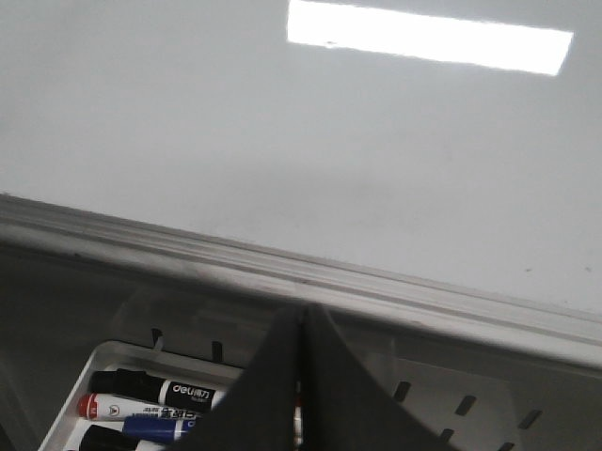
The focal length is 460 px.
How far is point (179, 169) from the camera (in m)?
0.202
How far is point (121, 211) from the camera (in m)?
0.200
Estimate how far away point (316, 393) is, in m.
0.081
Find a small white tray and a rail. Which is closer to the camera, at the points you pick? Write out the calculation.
Small white tray: at (114, 361), depth ≈ 30.6 cm
Rail: at (310, 268), depth ≈ 19.0 cm
Comparison: 19.0 < 30.6
Closer: rail
